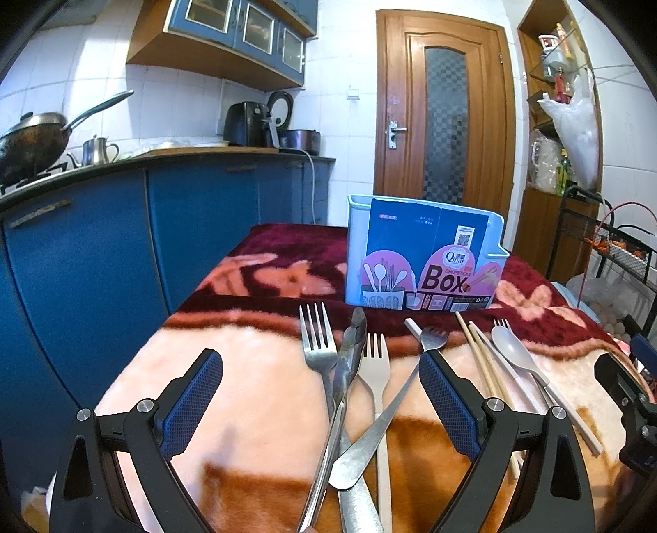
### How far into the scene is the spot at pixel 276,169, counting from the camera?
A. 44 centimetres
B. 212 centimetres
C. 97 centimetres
C.

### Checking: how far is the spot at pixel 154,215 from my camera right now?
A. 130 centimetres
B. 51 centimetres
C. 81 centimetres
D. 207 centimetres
B.

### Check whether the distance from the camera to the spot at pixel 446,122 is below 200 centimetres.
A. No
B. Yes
B.

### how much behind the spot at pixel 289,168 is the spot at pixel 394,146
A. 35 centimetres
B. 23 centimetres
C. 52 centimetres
B.

